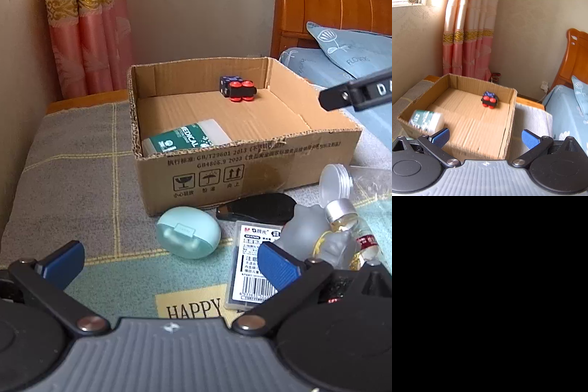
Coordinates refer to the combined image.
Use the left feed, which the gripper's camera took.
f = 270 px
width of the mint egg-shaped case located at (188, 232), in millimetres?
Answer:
Approximately 59 mm.
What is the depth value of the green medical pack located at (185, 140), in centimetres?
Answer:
The camera is 27 cm from the green medical pack located at (185, 140).
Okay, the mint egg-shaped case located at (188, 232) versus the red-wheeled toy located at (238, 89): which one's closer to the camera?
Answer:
Going with the mint egg-shaped case.
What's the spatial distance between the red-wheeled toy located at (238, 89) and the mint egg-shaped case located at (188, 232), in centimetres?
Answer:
Around 28 cm, point to point.
